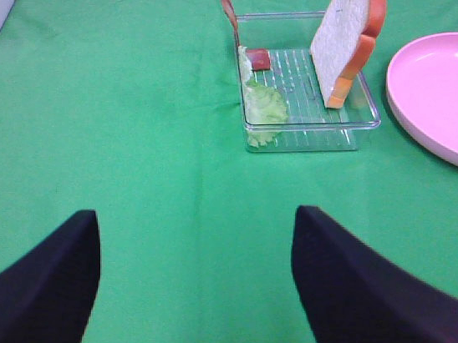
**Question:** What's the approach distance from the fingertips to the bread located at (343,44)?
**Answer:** 34.1 cm.

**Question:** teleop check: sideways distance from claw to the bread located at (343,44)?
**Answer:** Right 16.4 cm.

